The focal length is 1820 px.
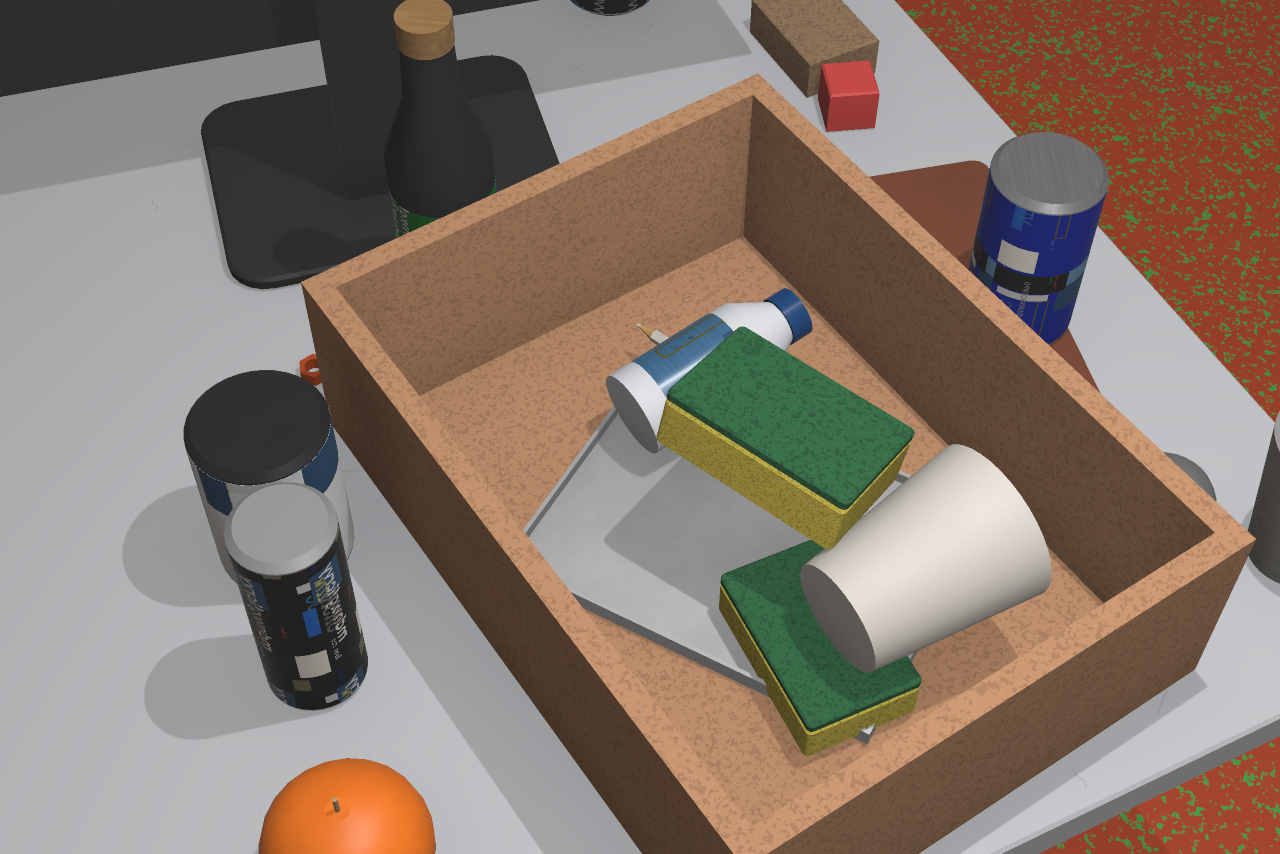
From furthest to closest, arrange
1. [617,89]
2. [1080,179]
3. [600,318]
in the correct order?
[617,89] → [600,318] → [1080,179]

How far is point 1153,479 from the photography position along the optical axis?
0.892 meters

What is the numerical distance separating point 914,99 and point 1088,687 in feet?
1.654

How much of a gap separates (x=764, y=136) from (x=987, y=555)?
31.5 cm

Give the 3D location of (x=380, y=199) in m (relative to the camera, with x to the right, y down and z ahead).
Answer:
(-0.165, -0.145, 1.160)

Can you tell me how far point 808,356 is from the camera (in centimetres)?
109.0

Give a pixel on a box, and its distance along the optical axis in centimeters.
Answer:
[811, 37], 123.0 centimeters

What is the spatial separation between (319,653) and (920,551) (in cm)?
29.8

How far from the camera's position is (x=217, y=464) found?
2.968ft

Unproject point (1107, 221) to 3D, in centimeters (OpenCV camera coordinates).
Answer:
(52.2, -23.0, 203.9)

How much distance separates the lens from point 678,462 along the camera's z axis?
3.400 feet

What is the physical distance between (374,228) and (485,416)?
0.539 ft

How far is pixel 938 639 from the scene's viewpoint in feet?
2.941

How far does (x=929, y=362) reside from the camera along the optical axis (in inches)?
40.34

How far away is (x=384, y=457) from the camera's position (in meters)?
0.983

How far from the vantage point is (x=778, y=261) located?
112.6 centimetres

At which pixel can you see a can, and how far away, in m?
(298, 594), 0.856 m

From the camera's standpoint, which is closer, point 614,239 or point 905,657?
point 905,657

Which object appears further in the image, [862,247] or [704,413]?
[862,247]
